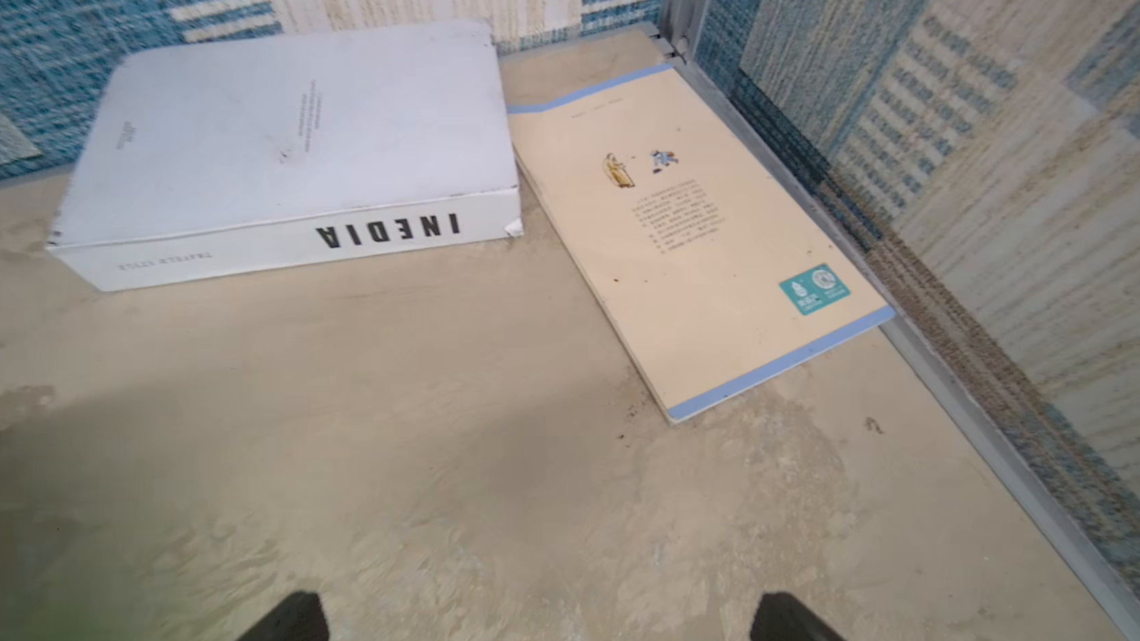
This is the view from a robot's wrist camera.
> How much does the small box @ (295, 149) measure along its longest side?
~275 mm
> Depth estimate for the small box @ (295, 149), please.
~298 mm
